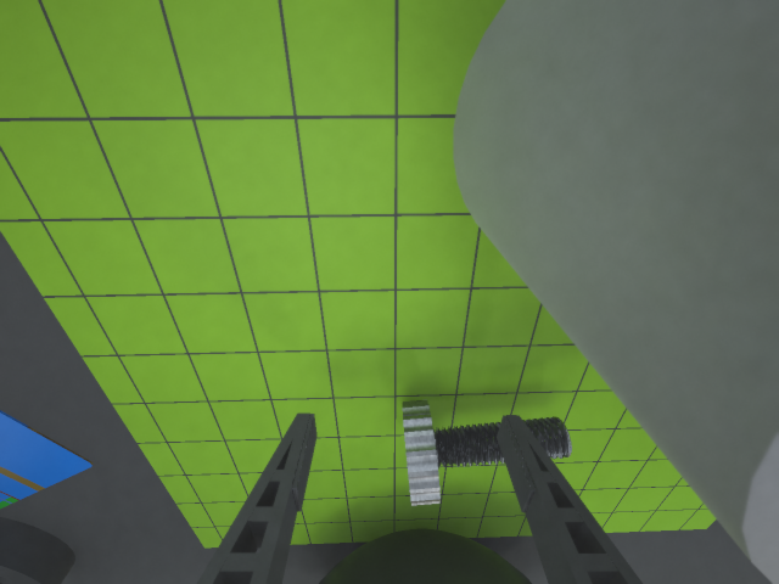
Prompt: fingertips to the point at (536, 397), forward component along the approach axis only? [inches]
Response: 1.1 inches

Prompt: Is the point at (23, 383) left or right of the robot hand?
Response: left

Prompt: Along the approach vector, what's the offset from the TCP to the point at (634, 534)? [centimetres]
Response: 3.4 centimetres

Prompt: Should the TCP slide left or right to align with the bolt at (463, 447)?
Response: right

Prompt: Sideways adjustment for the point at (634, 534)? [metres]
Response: right: 0.165 metres

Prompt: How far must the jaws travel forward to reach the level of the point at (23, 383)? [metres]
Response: 0.025 metres

